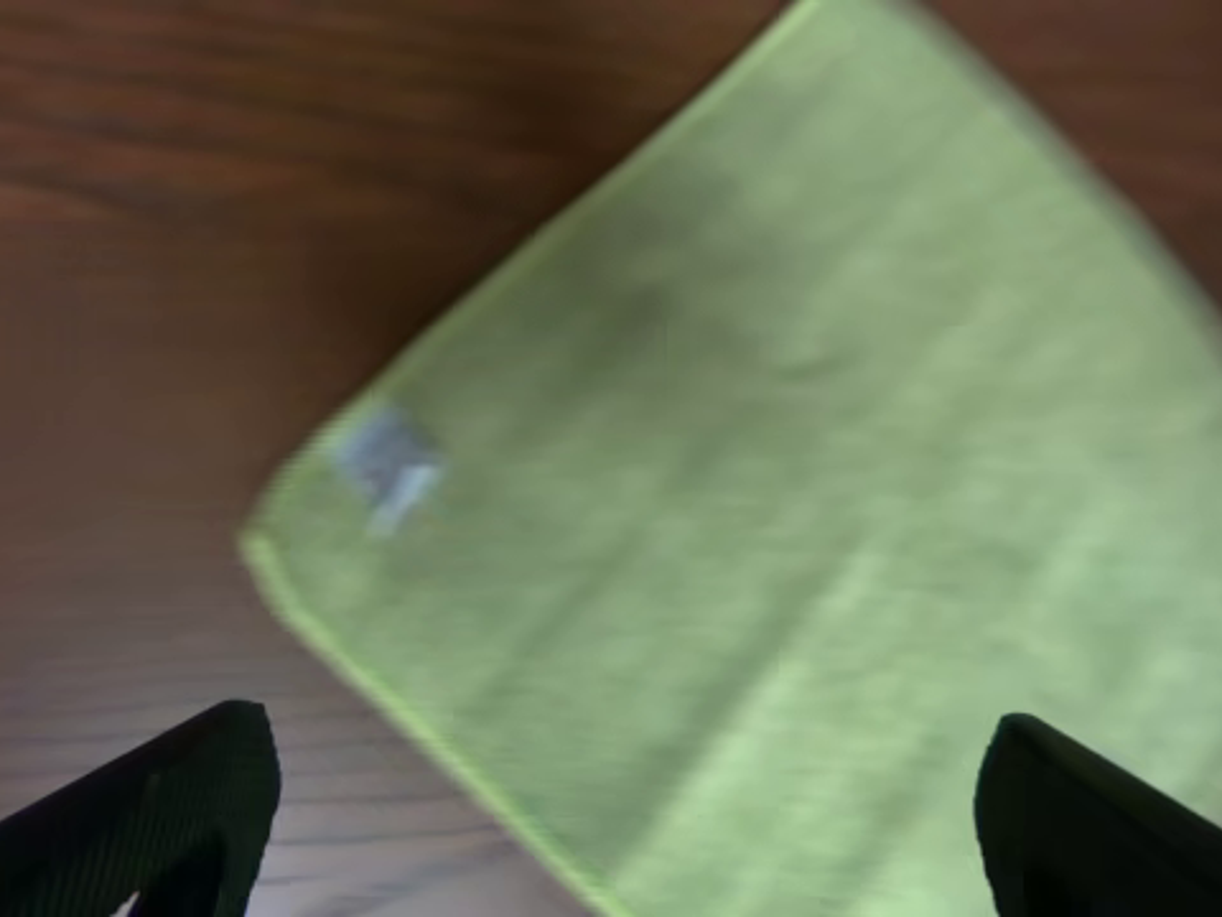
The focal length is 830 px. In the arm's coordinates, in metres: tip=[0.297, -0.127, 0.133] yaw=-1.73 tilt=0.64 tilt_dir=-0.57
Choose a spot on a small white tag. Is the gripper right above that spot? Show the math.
Small white tag: at (388, 469)
Going straight down, the gripper lands at: (471, 640)
Offset right in the image ≈ -0.025 m
Offset up in the image ≈ 0.047 m
Image right, in the arm's axes = (cos(yaw), sin(yaw)) = (cos(-1.73), sin(-1.73)) = (-0.159, -0.987)
Image up, in the arm's axes = (-sin(yaw), cos(yaw)) = (0.987, -0.159)
Move = offset right * image right + offset up * image up = -0.025 * (-0.159, -0.987) + 0.047 * (0.987, -0.159) = (0.050, 0.017) m
New position = tip + move = (0.297, -0.127) + (0.050, 0.017) = (0.347, -0.110) m
Distance to move = sqrt(0.050^2 + 0.017^2) = 0.053 m
Lined up (within 0.02 m)? 0.053 >= 0.02, so no
